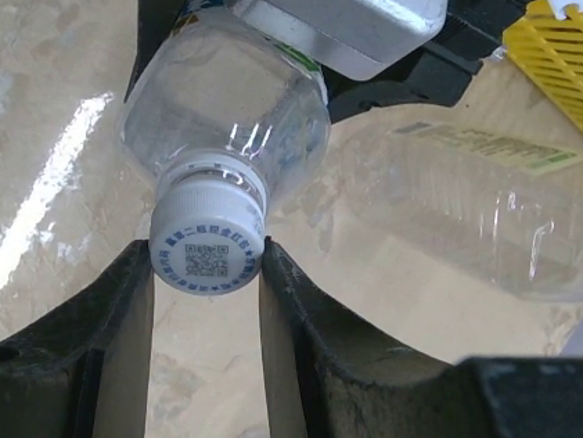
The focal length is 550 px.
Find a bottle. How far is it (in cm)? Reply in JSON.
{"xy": [223, 119], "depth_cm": 16.3}
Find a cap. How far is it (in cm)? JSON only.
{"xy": [208, 230], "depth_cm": 12.8}
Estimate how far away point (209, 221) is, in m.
0.13
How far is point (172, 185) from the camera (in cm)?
13.9
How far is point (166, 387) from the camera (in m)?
0.44
